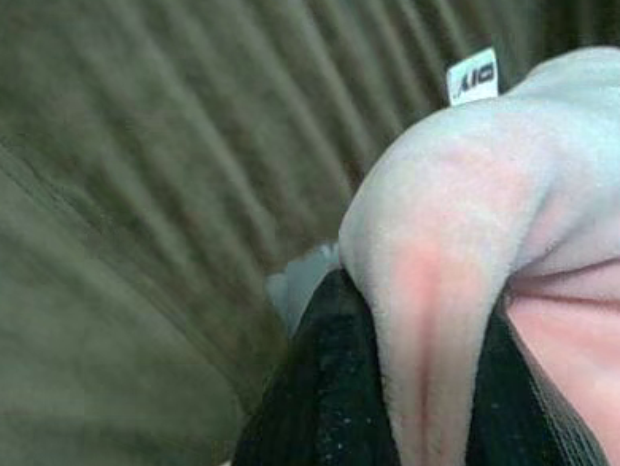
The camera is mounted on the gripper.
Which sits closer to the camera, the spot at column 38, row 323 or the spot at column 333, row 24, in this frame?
spot at column 38, row 323
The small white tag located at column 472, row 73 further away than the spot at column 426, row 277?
yes
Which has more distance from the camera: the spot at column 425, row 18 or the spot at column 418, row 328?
spot at column 425, row 18
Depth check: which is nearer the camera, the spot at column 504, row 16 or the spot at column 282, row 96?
spot at column 282, row 96
